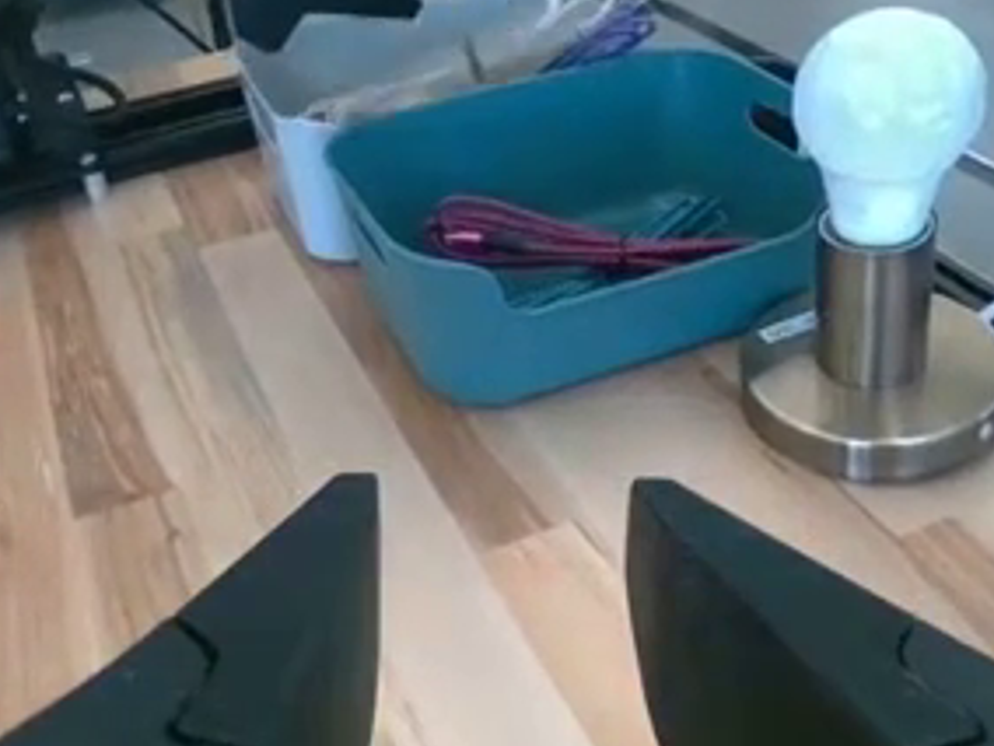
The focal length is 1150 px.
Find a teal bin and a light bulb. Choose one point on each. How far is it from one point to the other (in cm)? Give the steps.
Teal bin: at (600, 141), depth: about 55.6 cm
Light bulb: at (890, 92), depth: about 35.2 cm
Difference in the image plane: about 5.7 cm
Depth difference = 55.6 - 35.2 = 20.4 cm
Distance = sqrt(difference in the image plane^2 + depth difference^2) = sqrt(5.7^2 + 20.4^2) = 21.2 cm
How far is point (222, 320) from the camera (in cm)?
54.0
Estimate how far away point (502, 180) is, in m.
0.548
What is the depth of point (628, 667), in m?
0.353
